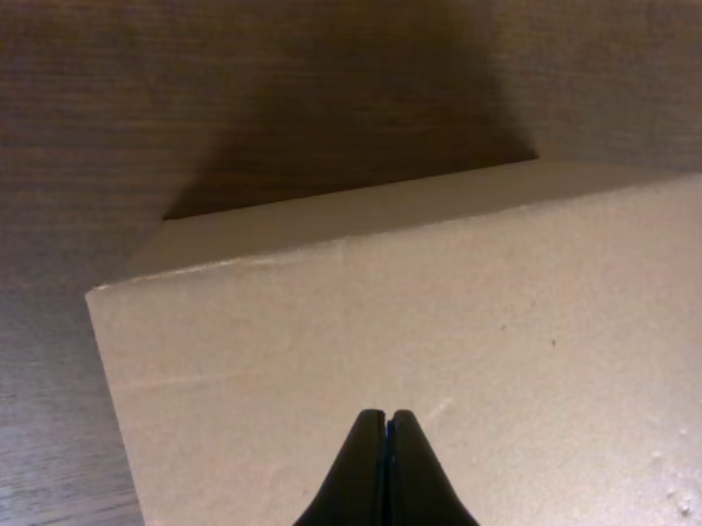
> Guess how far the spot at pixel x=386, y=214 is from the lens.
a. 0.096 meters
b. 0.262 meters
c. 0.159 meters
c. 0.159 meters
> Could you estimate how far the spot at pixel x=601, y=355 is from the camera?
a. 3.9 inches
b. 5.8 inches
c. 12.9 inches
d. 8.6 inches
b. 5.8 inches
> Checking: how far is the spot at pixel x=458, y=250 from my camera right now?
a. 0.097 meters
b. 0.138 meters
b. 0.138 meters
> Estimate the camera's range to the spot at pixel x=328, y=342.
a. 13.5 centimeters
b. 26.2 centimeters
a. 13.5 centimeters
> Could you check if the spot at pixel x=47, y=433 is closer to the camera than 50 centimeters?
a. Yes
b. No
a. Yes
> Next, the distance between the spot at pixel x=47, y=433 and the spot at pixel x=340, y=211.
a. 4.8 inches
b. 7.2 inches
b. 7.2 inches
